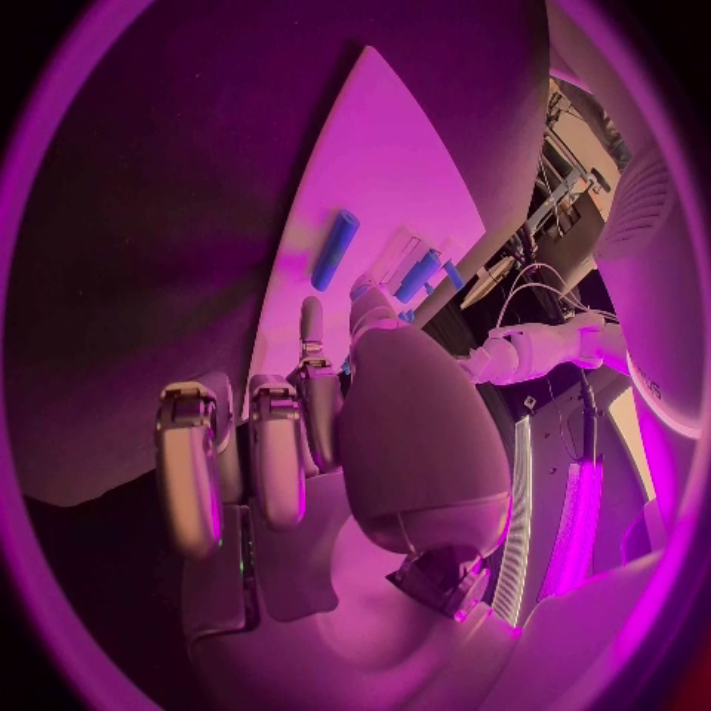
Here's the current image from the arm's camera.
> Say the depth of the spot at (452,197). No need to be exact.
166 mm
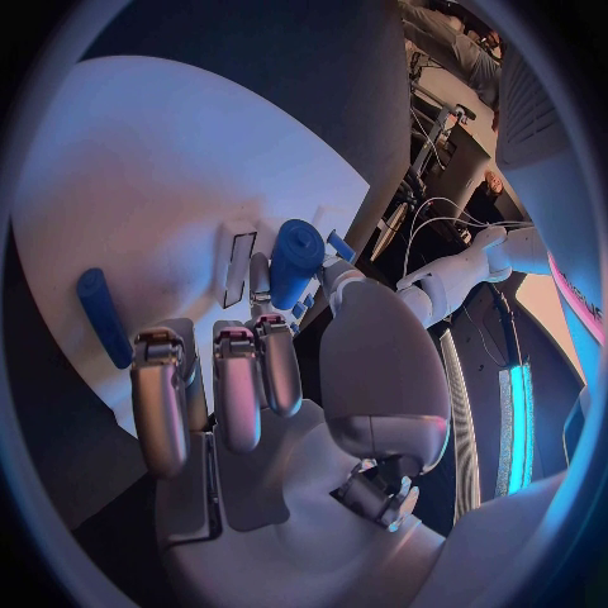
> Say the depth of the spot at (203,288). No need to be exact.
114 mm
